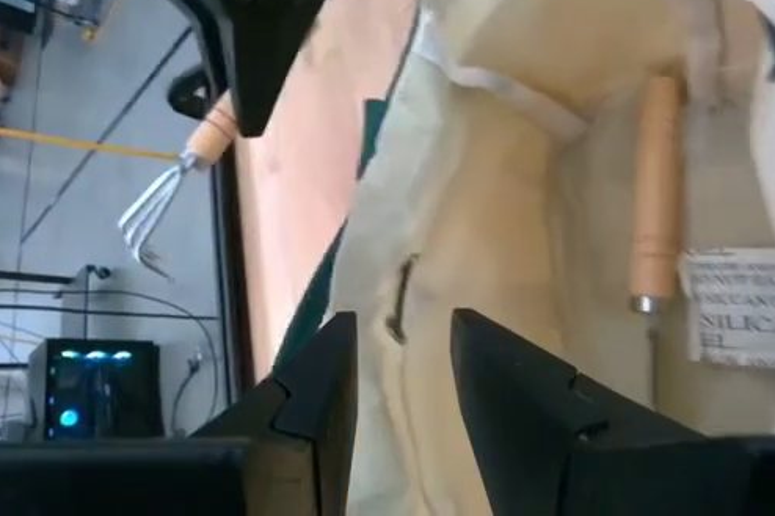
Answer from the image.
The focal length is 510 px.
> Depth estimate for the wooden handle at column 659, row 154, please.
8.7in
> The wooden handle at column 659, row 154 — how long is it?
3.7in
